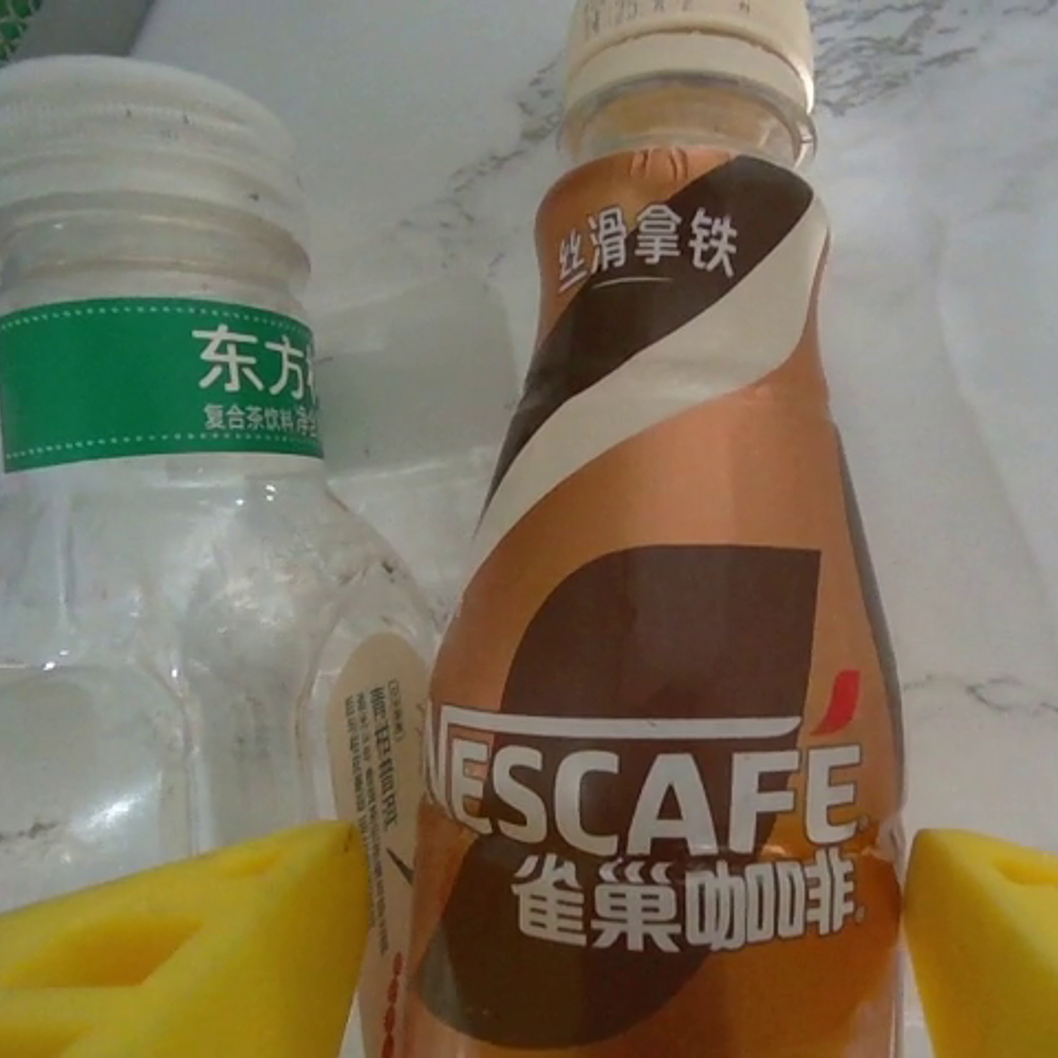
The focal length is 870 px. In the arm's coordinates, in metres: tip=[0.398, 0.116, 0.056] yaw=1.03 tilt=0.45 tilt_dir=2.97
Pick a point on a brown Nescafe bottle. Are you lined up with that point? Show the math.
Brown Nescafe bottle: pixel (666, 662)
Going straight down, the gripper lands at: (637, 870)
Gap right in the picture ~ 0.005 m
Gap up in the picture ~ 0.024 m
Picture right, in the arm's axes = (cos(yaw), sin(yaw)) = (cos(1.03), sin(1.03)) = (0.515, 0.857)
Picture up, in the arm's axes = (-sin(yaw), cos(yaw)) = (-0.857, 0.515)
Move = gap right * picture right + gap up * picture up = 0.005 * (0.515, 0.857) + 0.024 * (-0.857, 0.515) = (-0.018, 0.017) m
Goal = tip + move = (0.398, 0.116) + (-0.018, 0.017) = (0.380, 0.133) m
Length of the move = sqrt((-0.018)**2 + 0.017**2) = 0.025 m
Lined up (within 0.02 m)? 0.025 >= 0.02, so no
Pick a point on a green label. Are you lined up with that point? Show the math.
Green label: pixel (104, 389)
Going straight down, the gripper lands at: (637, 870)
Gap right in the picture ~ -0.062 m
Gap up in the picture ~ 0.053 m
Picture right, in the arm's axes = (cos(yaw), sin(yaw)) = (cos(1.03), sin(1.03)) = (0.515, 0.857)
Picture up, in the arm's axes = (-sin(yaw), cos(yaw)) = (-0.857, 0.515)
Move = gap right * picture right + gap up * picture up = -0.062 * (0.515, 0.857) + 0.053 * (-0.857, 0.515) = (-0.077, -0.026) m
Goal = tip + move = (0.398, 0.116) + (-0.077, -0.026) = (0.321, 0.090) m
Length of the move = sqrt((-0.077)**2 + (-0.026)**2) = 0.081 m
Lined up (within 0.02 m)? 0.081 >= 0.02, so no
